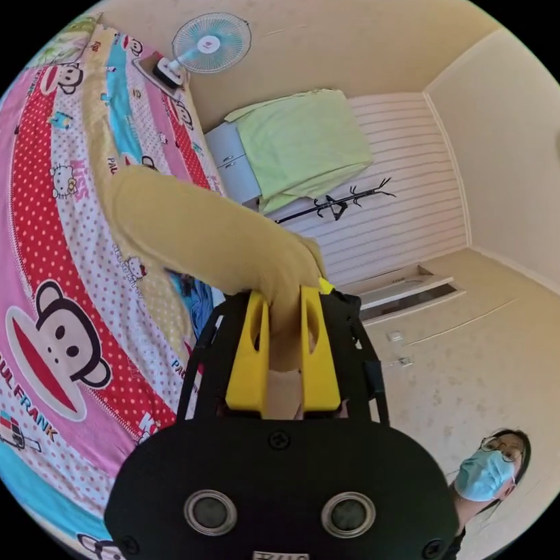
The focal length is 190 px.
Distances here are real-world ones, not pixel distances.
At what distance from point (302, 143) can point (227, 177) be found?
0.72 m

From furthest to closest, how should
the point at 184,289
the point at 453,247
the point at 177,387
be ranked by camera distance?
the point at 453,247, the point at 184,289, the point at 177,387

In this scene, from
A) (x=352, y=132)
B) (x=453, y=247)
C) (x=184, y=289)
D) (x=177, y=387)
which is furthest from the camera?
(x=453, y=247)

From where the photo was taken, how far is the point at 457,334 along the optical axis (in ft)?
2.98

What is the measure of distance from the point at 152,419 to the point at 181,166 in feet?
2.52

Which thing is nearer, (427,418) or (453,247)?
(427,418)

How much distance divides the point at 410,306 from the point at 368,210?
1.11 metres

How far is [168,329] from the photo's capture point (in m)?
0.40

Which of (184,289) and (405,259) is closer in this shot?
(184,289)

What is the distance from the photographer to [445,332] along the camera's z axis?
0.98 meters

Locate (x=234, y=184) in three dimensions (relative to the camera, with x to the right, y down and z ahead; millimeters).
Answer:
(-412, -852, 1577)

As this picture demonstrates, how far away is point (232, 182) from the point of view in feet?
5.16

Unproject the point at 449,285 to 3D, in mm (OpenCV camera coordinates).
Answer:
(1567, 23, 1351)

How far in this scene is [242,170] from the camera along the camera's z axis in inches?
60.19

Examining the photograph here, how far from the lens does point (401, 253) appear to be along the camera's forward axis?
2.00 metres

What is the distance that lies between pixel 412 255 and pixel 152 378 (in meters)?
2.55

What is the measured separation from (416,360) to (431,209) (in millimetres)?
1815

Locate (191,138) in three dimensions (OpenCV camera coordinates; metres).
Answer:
(-0.401, -0.639, 0.685)

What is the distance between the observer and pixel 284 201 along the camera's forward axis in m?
1.75

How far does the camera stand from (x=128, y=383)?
256mm

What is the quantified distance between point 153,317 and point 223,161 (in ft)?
5.42

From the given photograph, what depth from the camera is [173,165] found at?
0.55 m
